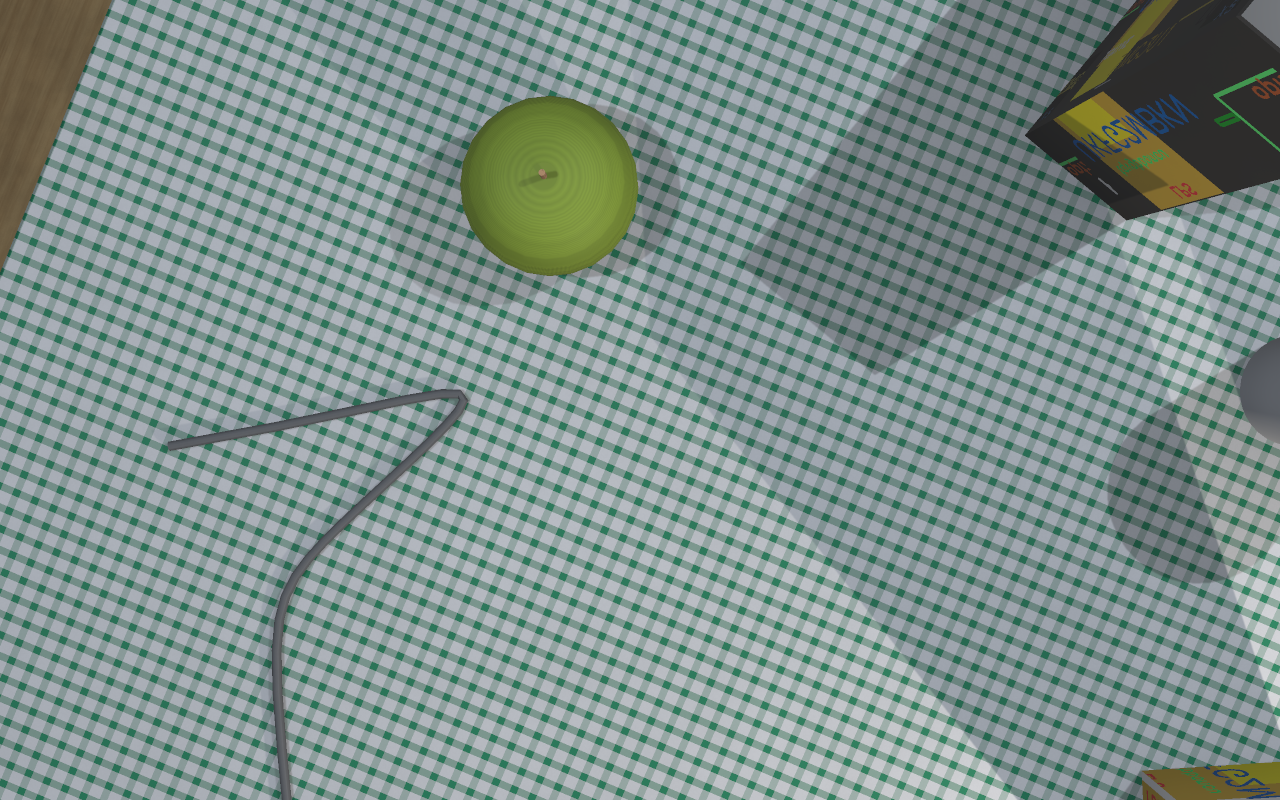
**Depth estimate for pixel (492, 227), please. I need it in cm.**
About 51.9 centimeters.

**Can you tell how far pixel (1063, 82) is from the camera? I need it in cm.**
About 57.2 centimeters.

**distance camera pixel (336, 291)
I need it in cm.**
About 57.6 centimeters.

**How much deeper does pixel (252, 435) sit in the image than pixel (1111, 102)? I need it in cm.**
About 9.7 centimeters.

